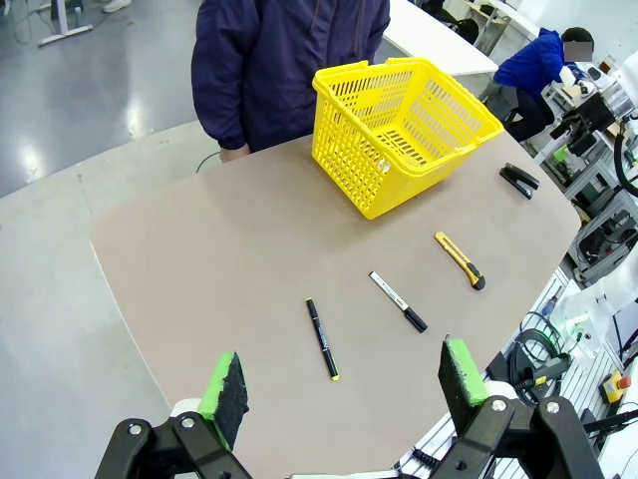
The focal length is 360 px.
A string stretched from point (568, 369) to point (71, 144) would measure 2401 millimeters.
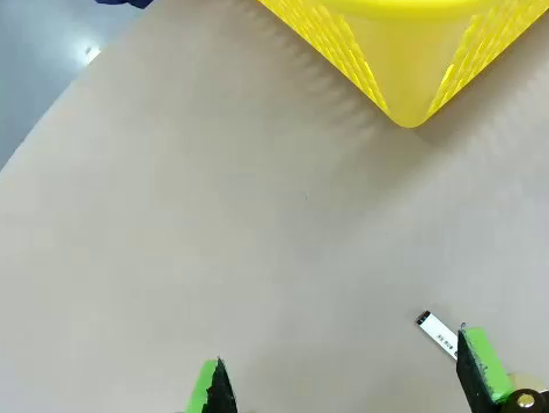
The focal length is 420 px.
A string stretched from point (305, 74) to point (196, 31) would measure 97 millimeters.
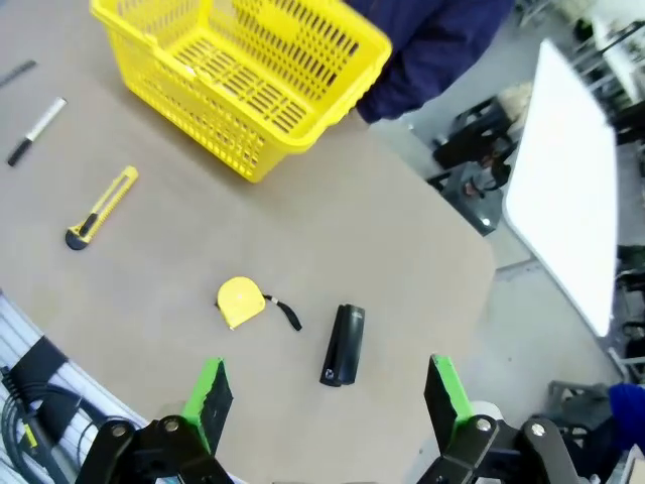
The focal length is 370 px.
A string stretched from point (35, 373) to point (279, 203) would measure 507 millimeters.
